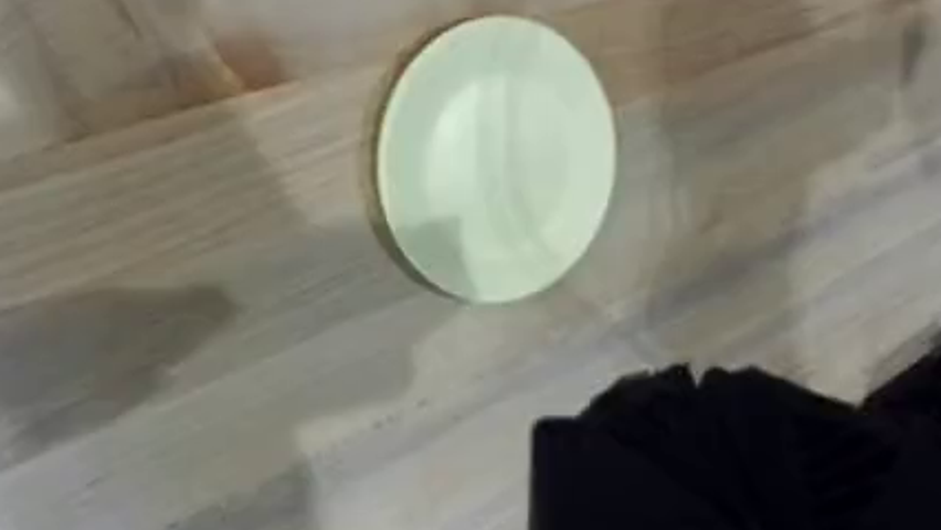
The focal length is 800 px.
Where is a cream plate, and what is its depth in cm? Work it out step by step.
Position in the image: (498, 144)
Edge pixels: (497, 18), (497, 301)
Apparent size = 301 − 18 = 283 px
Physical size ≈ 11.4 cm
Distance from the camera = focal length × physical size ÷ apparent size = 800 × 11.4 ÷ 283 = 32.2 cm
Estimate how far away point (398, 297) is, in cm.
32.5
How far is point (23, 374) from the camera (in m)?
0.255
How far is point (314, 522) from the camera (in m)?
0.327
